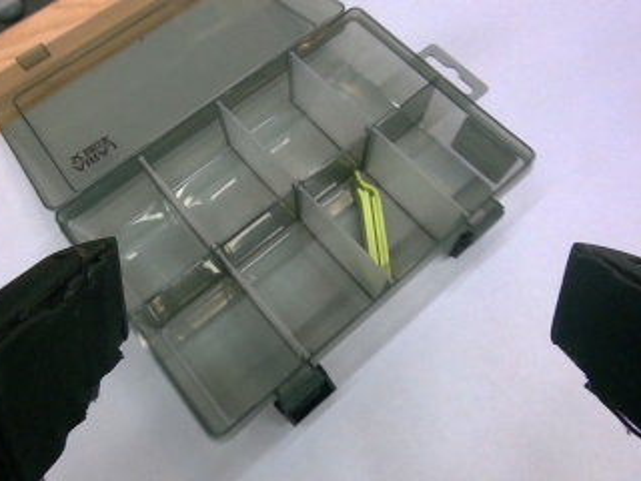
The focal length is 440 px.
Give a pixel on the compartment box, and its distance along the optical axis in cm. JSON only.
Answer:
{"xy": [275, 215], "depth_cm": 21.2}

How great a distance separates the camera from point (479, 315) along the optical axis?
228 millimetres

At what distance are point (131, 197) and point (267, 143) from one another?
0.084 meters

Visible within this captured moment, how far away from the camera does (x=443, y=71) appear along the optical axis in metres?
0.249

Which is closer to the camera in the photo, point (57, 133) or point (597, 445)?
point (597, 445)

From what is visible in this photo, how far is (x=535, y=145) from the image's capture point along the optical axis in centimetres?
26.2

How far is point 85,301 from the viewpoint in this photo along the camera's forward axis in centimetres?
7.1

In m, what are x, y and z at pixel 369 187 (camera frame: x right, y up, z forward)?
(0.027, 0.029, 0.244)

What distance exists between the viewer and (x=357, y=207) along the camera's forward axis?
24.5 cm

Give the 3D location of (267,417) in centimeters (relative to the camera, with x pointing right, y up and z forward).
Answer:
(-2.6, -8.5, 20.8)

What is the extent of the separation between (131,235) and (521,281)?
213 millimetres

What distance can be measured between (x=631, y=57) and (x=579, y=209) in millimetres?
118

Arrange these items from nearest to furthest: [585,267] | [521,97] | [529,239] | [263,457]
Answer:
[585,267] < [263,457] < [529,239] < [521,97]

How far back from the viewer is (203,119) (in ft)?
0.729

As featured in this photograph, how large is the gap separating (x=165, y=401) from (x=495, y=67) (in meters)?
0.275

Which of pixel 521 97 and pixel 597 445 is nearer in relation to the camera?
pixel 597 445

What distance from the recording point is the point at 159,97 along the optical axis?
25.5 centimetres

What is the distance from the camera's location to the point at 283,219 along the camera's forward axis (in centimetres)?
22.3
